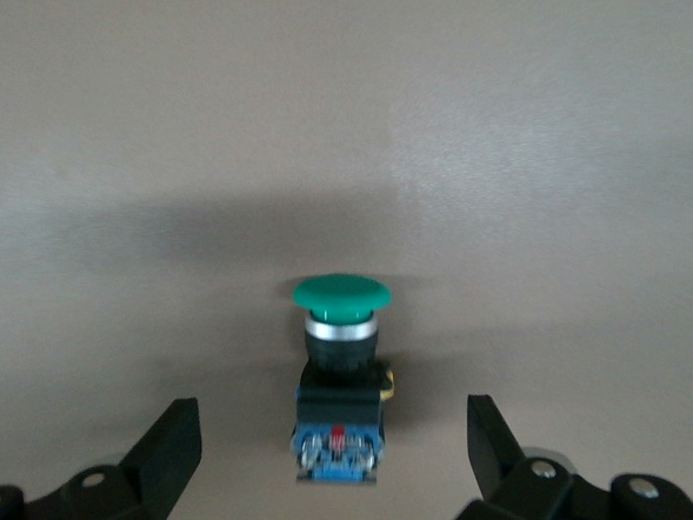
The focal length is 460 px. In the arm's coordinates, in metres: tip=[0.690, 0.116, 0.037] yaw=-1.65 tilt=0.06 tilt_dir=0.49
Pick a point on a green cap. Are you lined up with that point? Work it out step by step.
Green cap: at (339, 299)
Spot straight below the gripper: (337, 386)
Error right in the picture ≈ 0.001 m
Error up in the picture ≈ 0.034 m
Picture right, in the arm's axes = (cos(yaw), sin(yaw)) = (cos(-1.65), sin(-1.65)) = (-0.079, -0.997)
Picture up, in the arm's axes = (-sin(yaw), cos(yaw)) = (0.997, -0.079)
Move = error right · picture right + error up · picture up = 0.001 · (-0.079, -0.997) + 0.034 · (0.997, -0.079) = (0.034, -0.004) m
Target = tip + move = (0.690, 0.116) + (0.034, -0.004) = (0.724, 0.112) m
Length of the move = √(0.034² + (-0.004)²) = 0.034 m
Lined up (within 0.02 m)? 0.034 ≥ 0.02, so no
